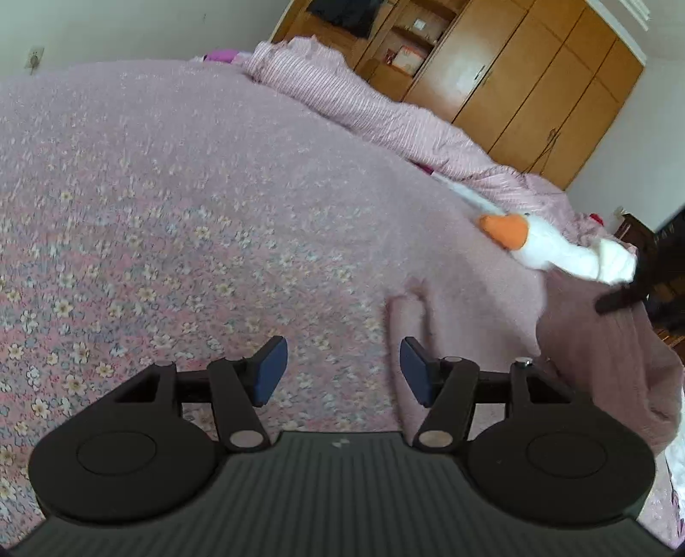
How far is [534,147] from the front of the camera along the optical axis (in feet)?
7.40

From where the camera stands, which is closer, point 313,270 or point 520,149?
point 313,270

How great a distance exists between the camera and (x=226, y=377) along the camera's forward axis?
8.6cm

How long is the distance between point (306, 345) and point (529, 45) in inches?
114.54

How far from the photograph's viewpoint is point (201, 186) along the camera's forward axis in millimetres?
260

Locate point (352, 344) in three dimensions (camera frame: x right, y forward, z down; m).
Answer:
(0.007, 0.221, 0.052)

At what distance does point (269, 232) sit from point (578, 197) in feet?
9.51

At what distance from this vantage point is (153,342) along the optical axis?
0.473 ft

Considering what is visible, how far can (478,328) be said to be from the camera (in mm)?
342

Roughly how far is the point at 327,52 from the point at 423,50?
1873mm

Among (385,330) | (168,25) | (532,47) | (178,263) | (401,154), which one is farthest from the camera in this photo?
(532,47)

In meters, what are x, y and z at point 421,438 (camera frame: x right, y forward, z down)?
(0.017, 0.061, 0.036)

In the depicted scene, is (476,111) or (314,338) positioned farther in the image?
(476,111)

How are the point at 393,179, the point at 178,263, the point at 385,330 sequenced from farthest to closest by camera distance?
the point at 393,179 > the point at 385,330 > the point at 178,263

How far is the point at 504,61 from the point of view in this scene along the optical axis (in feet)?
6.33

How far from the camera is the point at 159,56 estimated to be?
1486 millimetres

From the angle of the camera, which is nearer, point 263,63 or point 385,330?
point 385,330

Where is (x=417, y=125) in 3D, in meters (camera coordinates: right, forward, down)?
(0.198, 0.772, -0.383)

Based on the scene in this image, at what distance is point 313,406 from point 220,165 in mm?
253

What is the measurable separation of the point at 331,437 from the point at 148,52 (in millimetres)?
2248

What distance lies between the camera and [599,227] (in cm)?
106.6

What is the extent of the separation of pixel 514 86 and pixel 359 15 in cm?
151.6

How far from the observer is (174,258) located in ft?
0.62
